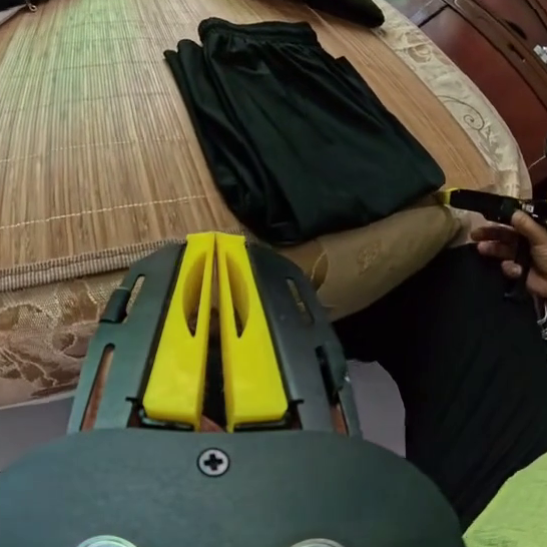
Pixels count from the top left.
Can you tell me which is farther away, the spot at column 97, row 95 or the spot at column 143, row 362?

The spot at column 97, row 95.

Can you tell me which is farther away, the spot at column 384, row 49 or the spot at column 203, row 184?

The spot at column 384, row 49.

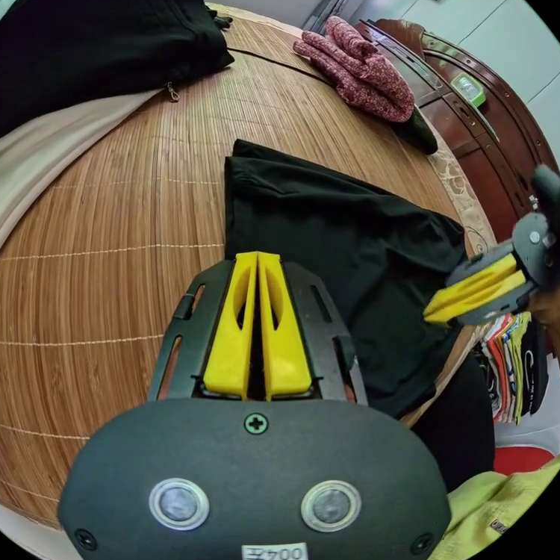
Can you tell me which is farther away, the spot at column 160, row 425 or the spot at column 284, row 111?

The spot at column 284, row 111.

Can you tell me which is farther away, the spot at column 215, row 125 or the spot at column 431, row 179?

The spot at column 431, row 179.

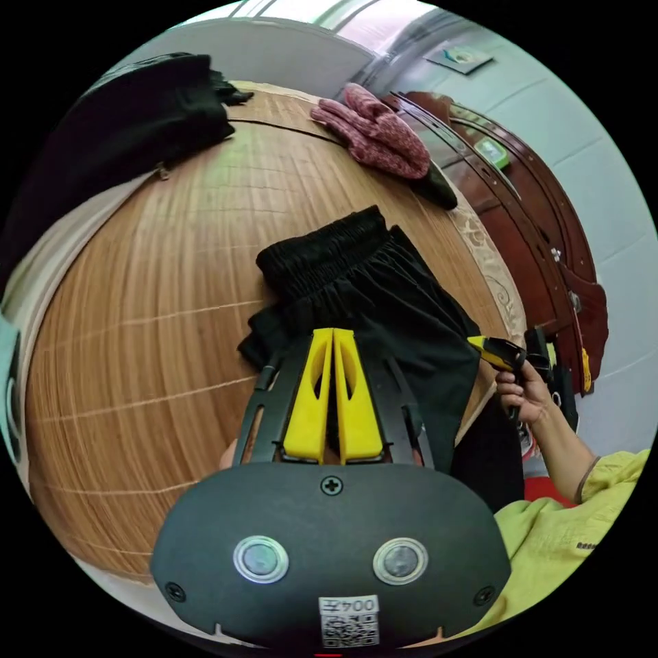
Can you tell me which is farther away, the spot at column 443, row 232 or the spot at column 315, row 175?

The spot at column 443, row 232.

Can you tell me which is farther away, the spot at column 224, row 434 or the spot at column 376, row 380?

The spot at column 224, row 434.

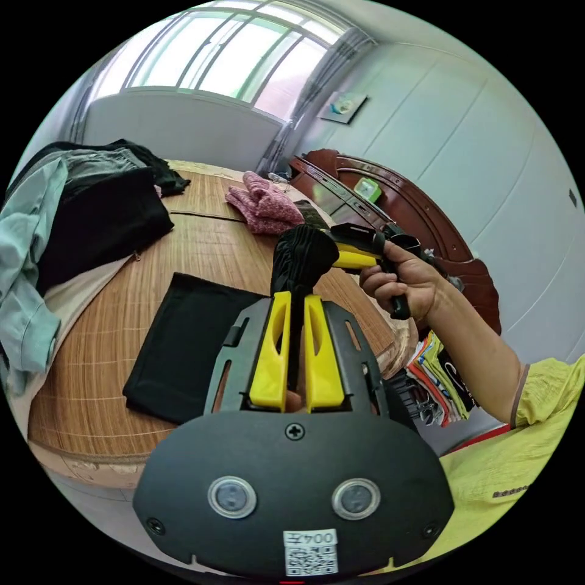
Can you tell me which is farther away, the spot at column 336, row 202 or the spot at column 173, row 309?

The spot at column 336, row 202.

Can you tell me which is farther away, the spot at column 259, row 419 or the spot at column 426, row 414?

The spot at column 426, row 414.

